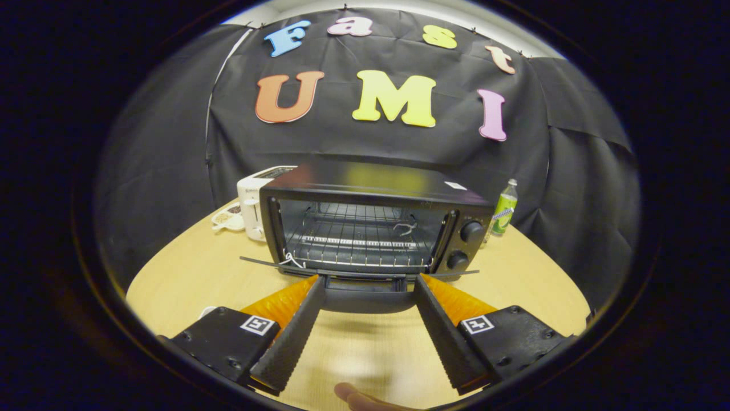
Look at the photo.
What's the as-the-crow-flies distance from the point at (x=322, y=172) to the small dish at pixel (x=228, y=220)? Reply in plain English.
approx 34.2 centimetres

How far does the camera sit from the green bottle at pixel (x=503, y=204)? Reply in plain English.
About 44.8 centimetres.

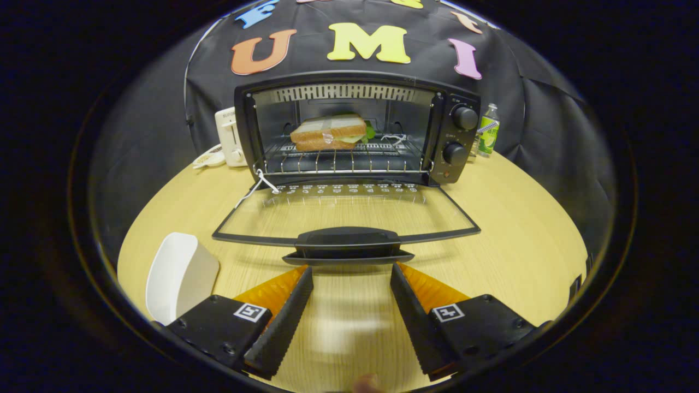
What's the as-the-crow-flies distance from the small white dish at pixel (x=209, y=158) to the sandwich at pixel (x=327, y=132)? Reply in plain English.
approx 38.7 centimetres

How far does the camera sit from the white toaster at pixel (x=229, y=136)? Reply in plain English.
About 26.0 centimetres.

